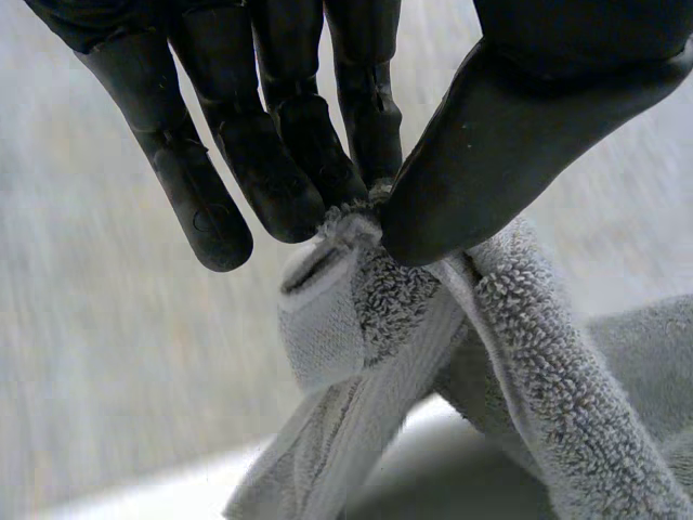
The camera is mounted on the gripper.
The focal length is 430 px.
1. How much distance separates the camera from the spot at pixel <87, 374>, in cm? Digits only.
47.3
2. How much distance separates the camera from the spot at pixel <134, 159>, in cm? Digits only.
49.9
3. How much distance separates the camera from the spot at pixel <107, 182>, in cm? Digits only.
49.0
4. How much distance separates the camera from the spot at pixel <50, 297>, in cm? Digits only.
46.7
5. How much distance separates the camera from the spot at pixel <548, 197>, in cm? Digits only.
67.8
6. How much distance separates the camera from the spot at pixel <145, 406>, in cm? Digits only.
48.8
